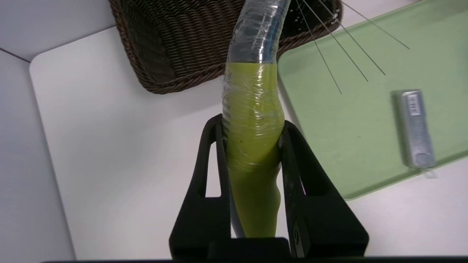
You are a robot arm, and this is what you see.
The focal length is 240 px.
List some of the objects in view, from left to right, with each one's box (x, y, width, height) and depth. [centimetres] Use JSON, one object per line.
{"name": "brown wicker basket", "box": [109, 0, 233, 94], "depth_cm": 42.2}
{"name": "green tray", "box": [279, 0, 189, 199], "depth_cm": 39.0}
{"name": "gray rectangular device", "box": [397, 89, 39, 79], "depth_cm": 36.5}

